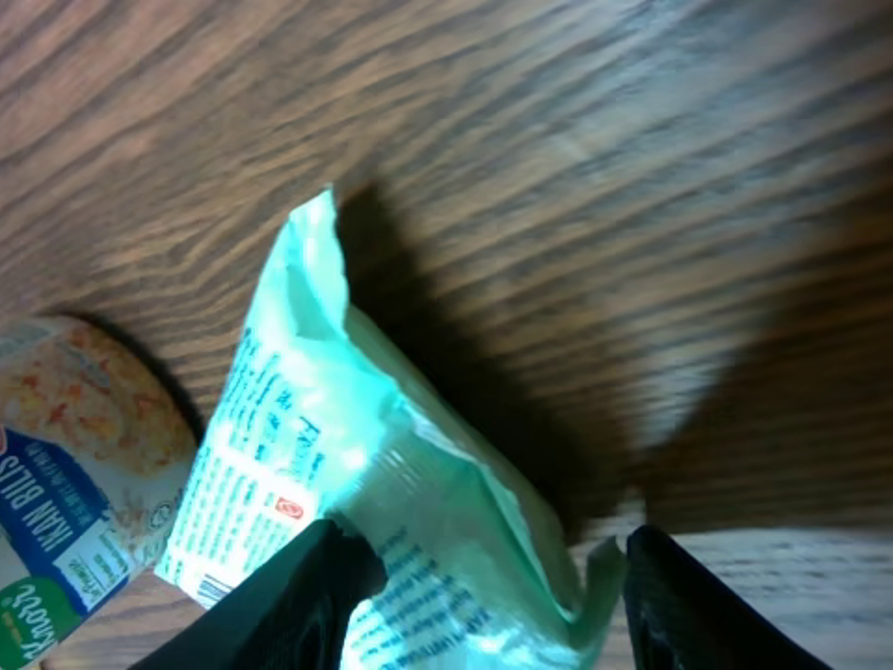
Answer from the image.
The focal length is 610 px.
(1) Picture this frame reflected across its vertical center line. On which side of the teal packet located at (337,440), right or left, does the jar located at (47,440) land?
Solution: Right.
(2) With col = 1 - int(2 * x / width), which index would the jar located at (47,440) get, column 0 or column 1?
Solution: Column 1.
